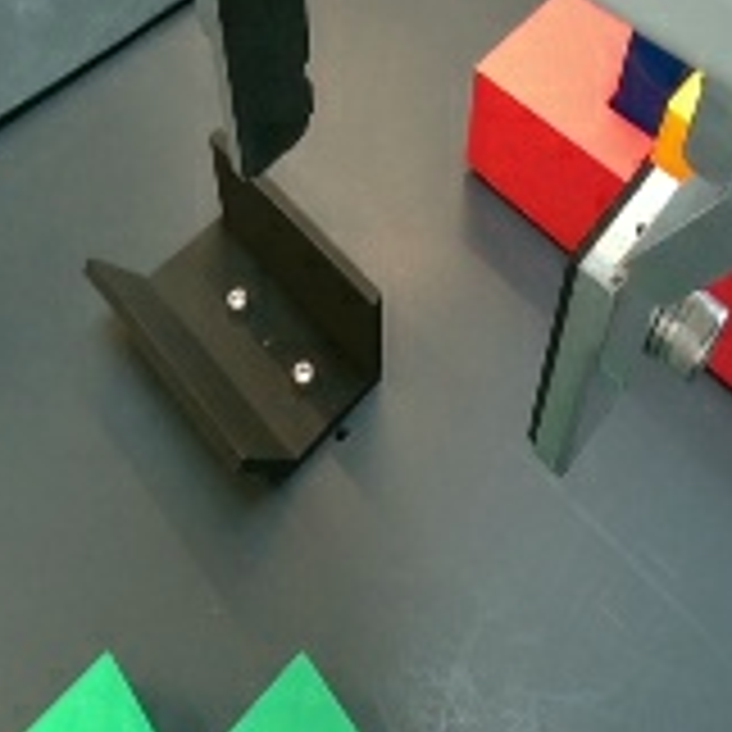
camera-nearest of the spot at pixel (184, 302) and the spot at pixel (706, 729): The spot at pixel (706, 729).
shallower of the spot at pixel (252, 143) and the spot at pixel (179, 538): The spot at pixel (252, 143).
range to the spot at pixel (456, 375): 36.2 centimetres.
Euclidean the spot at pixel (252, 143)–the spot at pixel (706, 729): 24.8 centimetres.
